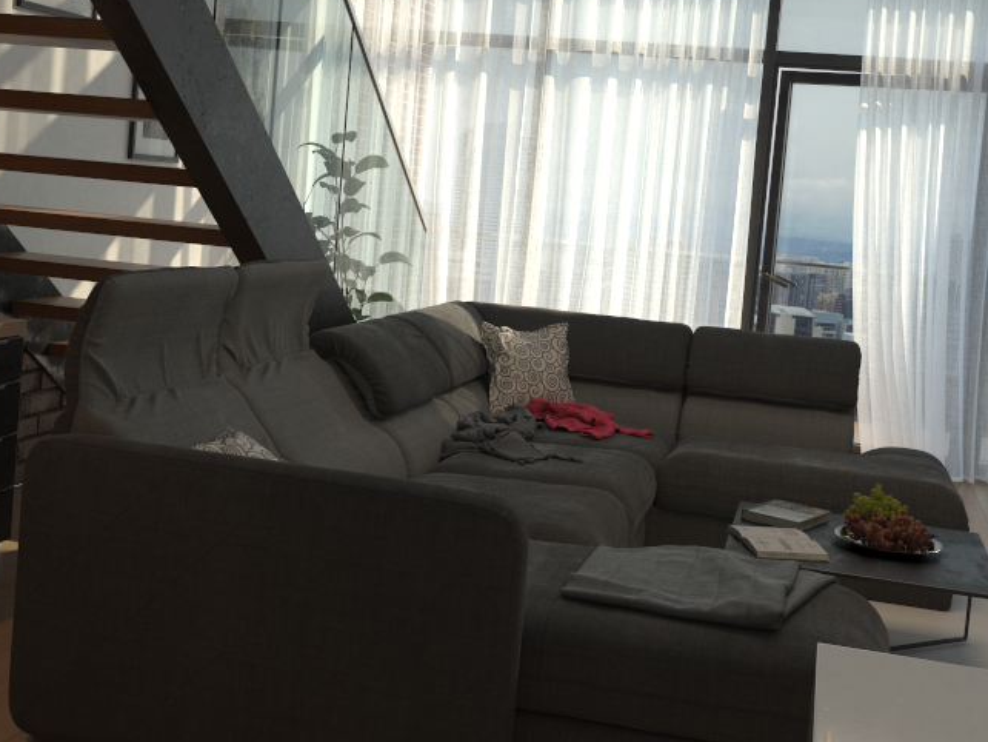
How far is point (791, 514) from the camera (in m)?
3.985
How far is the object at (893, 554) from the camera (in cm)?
377.0
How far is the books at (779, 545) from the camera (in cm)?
368.7
